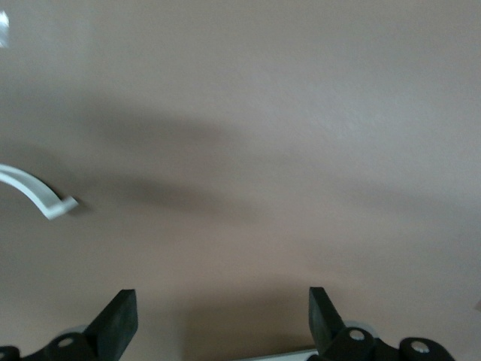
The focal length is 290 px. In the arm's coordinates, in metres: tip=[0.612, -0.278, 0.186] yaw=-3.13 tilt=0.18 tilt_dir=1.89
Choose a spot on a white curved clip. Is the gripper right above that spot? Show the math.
White curved clip: pixel (32, 187)
Where the gripper would land: (224, 195)
Offset right in the image ~ -0.211 m
Offset up in the image ~ 0.021 m
Image right, in the arm's axes = (cos(yaw), sin(yaw)) = (cos(-3.13), sin(-3.13)) = (-1.000, -0.012)
Image up, in the arm's axes = (-sin(yaw), cos(yaw)) = (0.012, -1.000)
Move = offset right * image right + offset up * image up = -0.211 * (-1.000, -0.012) + 0.021 * (0.012, -1.000) = (0.211, -0.018) m
Target = tip + move = (0.612, -0.278) + (0.211, -0.018) = (0.823, -0.296) m
Length of the move = sqrt(0.211**2 + (-0.018)**2) = 0.212 m
Lined up (within 0.02 m)? 0.212 >= 0.02, so no
